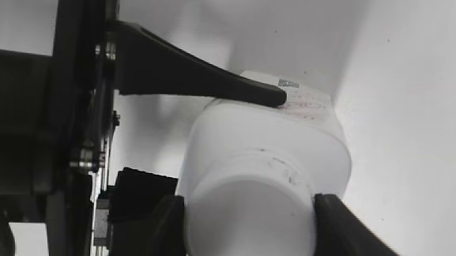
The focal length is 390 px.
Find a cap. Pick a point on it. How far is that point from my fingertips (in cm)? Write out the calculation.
Where the fingertips would meet: pixel (250, 224), depth ≈ 12.1 cm
Cap: pixel (249, 233), depth ≈ 10.3 cm
Forward = object depth - fingertip depth = 10.3 - 12.1 = -1.8 cm
Right of the fingertips ≈ 0.0 cm
Down from the fingertips ≈ -0.1 cm
Distance = sqrt(forward^2 + right^2 + down^2) = sqrt((-1.8)^2 + 0.0^2 + (-0.1)^2) = 1.8 cm
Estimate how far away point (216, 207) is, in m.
0.102
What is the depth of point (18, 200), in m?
0.129
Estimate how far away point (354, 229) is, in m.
0.094
